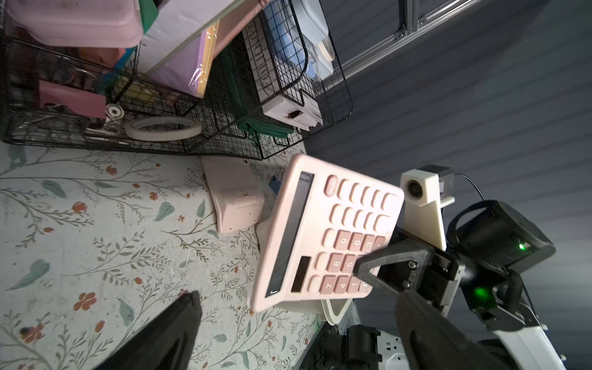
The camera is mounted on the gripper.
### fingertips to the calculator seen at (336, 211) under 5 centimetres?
No.

